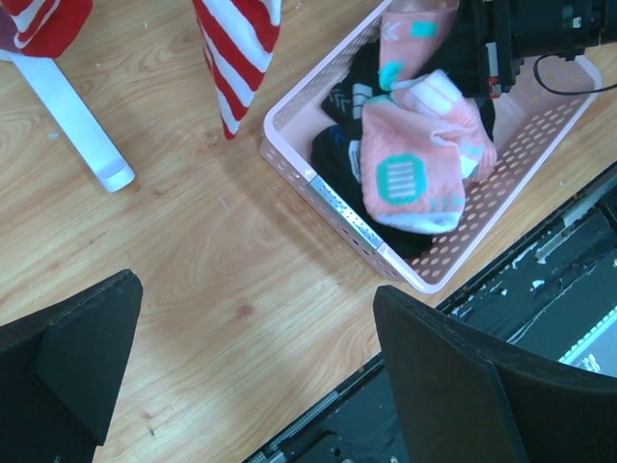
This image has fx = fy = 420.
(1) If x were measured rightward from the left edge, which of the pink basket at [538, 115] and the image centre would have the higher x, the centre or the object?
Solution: The object
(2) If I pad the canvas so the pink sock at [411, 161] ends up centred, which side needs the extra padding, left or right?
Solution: Right
